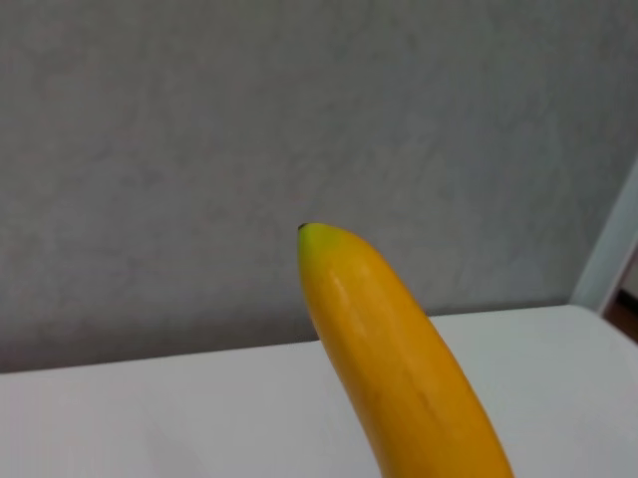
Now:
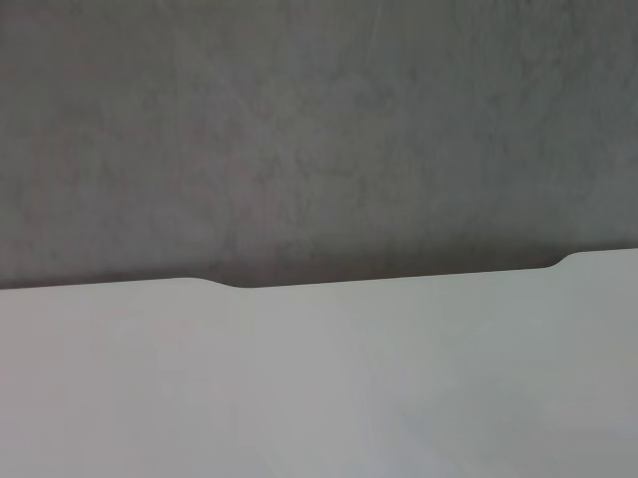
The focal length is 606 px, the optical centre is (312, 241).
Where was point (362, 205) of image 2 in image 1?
[128, 280]
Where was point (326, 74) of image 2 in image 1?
[79, 152]
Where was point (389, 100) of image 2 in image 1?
[150, 180]
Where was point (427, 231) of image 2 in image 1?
[199, 304]
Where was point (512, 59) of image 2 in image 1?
[272, 149]
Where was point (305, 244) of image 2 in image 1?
[65, 319]
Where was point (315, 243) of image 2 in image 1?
[77, 318]
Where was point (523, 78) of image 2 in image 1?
[284, 166]
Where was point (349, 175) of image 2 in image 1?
[112, 251]
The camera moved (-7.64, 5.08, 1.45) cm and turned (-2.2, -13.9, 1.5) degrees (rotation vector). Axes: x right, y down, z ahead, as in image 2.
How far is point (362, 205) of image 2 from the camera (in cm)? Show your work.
In image 1: (128, 280)
Lens distortion: small
With the camera's turn undone = (128, 280) rotated by (2.2, 13.9, -1.5) degrees = (281, 258)
Parallax in x = 281 - 362 = -81 px
Pixels from centre = 281 - 312 = -31 px
Depth = (focal length * move right - pixels from centre * move ahead) / parallax = (606 * (-7.64) - (-31) * 1.45) / (-81) = (-4629.84 - (-44.95)) / (-81) = -4584.89 / (-81) = 56.6 cm
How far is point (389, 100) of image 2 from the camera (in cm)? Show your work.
In image 1: (150, 180)
Lens distortion: small
With the camera's turn undone = (150, 180) rotated by (2.2, 13.9, -1.5) degrees = (299, 161)
Parallax in x = 299 - 389 = -90 px
Pixels from centre = 299 - 312 = -13 px
Depth = (focal length * move right - pixels from centre * move ahead) / parallax = (606 * (-7.64) - (-13) * 1.45) / (-90) = (-4629.84 - (-18.85)) / (-90) = -4610.99 / (-90) = 51.2 cm
